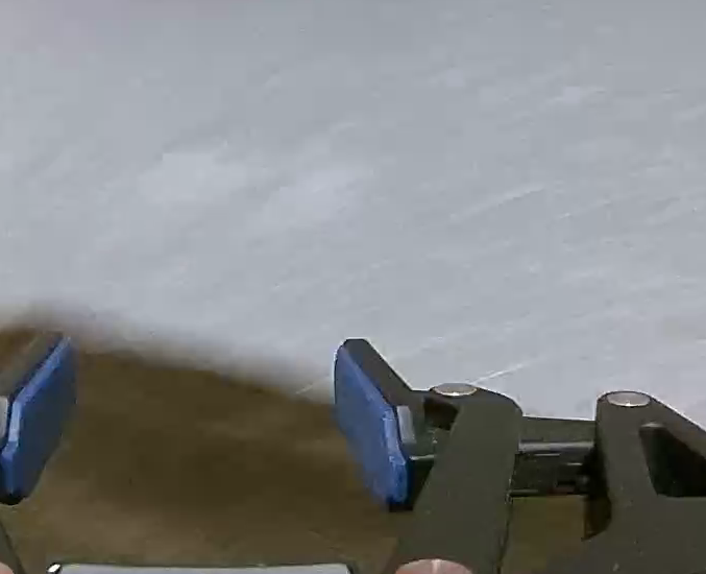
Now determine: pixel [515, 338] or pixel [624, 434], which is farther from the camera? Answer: Pixel [515, 338]
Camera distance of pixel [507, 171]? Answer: 56.5 cm
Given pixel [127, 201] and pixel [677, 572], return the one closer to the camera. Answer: Pixel [677, 572]
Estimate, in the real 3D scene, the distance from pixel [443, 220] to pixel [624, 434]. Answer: 43.4 cm
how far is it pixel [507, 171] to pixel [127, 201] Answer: 27.4 cm
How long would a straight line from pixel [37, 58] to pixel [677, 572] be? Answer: 71.2 cm
